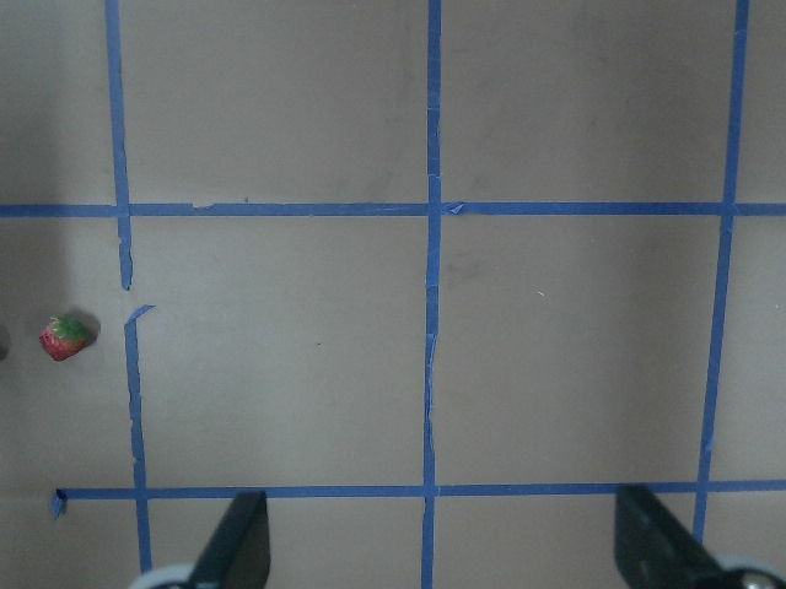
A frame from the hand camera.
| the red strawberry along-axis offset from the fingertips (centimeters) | 27.2 |
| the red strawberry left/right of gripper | left |
